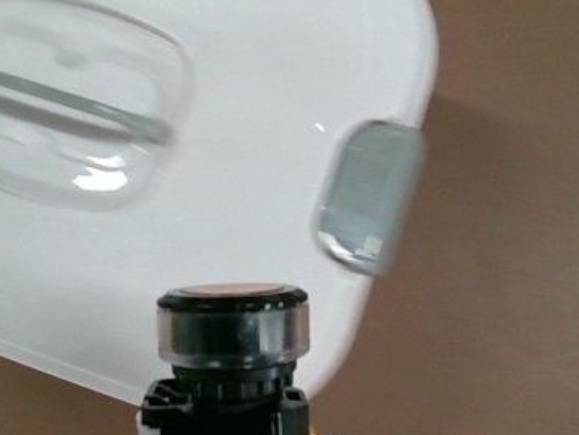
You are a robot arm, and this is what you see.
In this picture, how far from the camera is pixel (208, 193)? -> 281mm
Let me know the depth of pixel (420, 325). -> 411mm
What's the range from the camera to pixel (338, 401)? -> 407mm
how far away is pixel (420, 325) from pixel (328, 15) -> 215mm
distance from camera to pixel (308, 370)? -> 266mm
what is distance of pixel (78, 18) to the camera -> 303mm
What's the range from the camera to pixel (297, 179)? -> 277mm
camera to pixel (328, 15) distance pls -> 289mm
